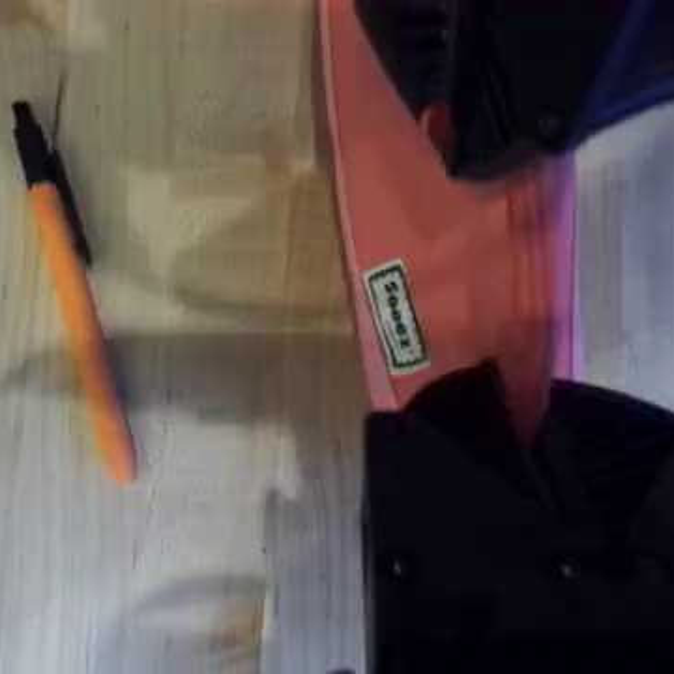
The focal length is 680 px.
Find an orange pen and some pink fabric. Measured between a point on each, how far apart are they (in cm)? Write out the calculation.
Orange pen: at (53, 206), depth ≈ 24.9 cm
Pink fabric: at (478, 236), depth ≈ 19.2 cm
Gap in the image plane ≈ 14.6 cm
Depth gap = 24.9 − 19.2 = 5.7 cm
Distance = √(gap in the image plane² + depth gap²) = √(14.6² + 5.7²) = 15.7 cm
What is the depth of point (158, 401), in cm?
25.3
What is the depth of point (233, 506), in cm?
25.2
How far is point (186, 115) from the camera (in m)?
0.27
